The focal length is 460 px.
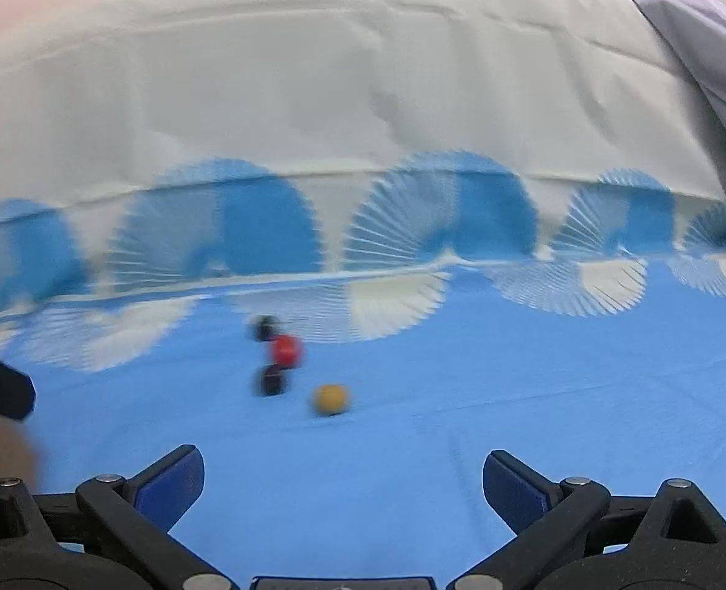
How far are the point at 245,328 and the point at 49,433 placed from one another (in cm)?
24.1

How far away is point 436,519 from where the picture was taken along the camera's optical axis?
0.29 metres

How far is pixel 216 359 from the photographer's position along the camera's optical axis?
17.73 inches

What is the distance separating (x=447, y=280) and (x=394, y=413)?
0.24 m

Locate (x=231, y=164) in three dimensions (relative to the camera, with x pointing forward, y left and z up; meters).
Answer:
(0.527, 0.156, 0.160)

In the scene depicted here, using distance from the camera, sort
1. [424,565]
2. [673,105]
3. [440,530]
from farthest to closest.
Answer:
[673,105]
[440,530]
[424,565]

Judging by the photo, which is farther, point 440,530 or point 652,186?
point 652,186

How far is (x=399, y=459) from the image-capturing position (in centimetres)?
33.8

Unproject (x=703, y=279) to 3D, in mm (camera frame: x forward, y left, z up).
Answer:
(566, -521, 39)

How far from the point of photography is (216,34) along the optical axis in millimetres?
479

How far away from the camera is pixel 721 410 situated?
34.9 centimetres

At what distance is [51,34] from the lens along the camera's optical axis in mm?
432

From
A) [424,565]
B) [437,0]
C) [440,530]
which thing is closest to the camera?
[424,565]

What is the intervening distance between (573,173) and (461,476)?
470 millimetres

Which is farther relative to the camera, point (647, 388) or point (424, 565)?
point (647, 388)

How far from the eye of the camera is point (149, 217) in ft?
1.71

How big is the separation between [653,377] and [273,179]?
1.584 feet

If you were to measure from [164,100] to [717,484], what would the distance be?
0.70 m

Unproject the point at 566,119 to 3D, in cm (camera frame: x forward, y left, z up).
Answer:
(57.1, -28.3, 25.2)

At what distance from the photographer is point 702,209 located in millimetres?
632

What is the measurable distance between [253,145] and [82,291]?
294 millimetres

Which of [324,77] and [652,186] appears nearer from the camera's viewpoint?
[324,77]

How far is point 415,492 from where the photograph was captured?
30.9 cm
